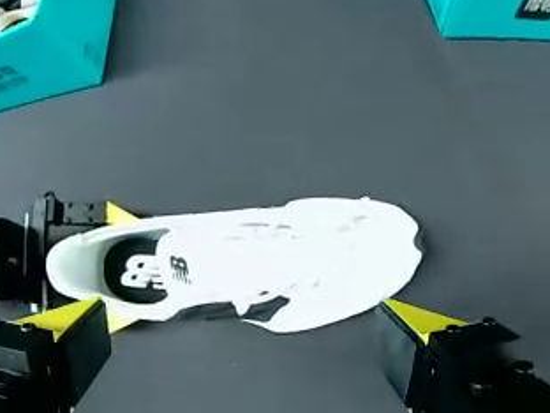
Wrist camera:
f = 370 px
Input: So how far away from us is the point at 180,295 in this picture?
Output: 25.0 centimetres
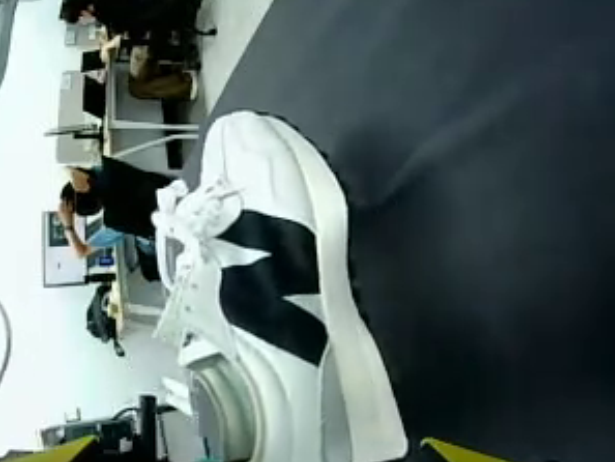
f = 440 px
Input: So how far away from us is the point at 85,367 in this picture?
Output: 274.0 centimetres
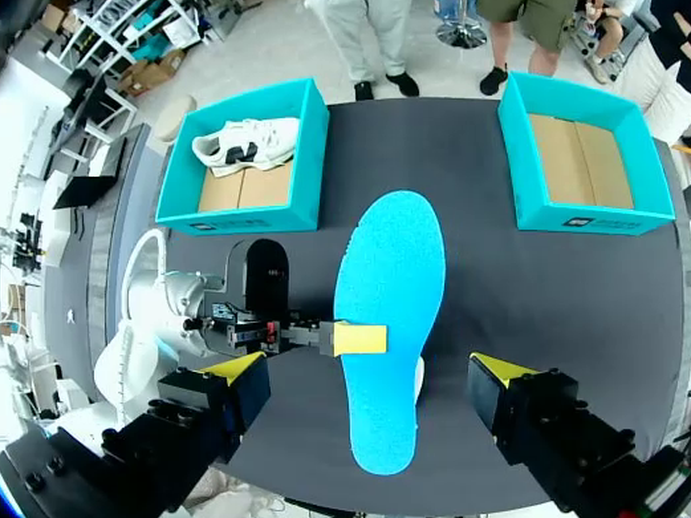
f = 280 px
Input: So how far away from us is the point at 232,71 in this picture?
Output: 189.8 centimetres
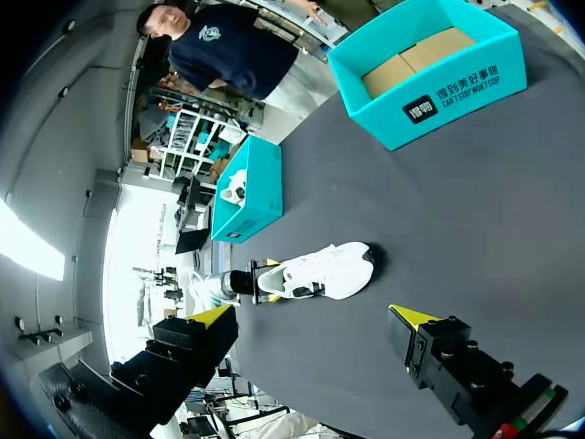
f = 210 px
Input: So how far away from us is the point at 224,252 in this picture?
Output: 112.6 centimetres
